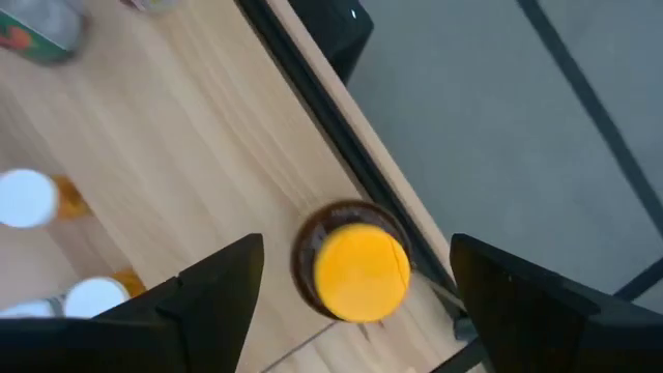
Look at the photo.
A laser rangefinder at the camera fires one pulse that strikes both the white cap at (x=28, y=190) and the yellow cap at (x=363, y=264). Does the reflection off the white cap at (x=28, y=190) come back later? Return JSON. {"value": "yes"}
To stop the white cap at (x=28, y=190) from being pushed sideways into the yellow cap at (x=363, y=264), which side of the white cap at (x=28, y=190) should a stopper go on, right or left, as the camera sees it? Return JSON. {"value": "right"}
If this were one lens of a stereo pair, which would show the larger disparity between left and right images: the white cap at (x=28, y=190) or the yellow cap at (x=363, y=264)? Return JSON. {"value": "the yellow cap"}
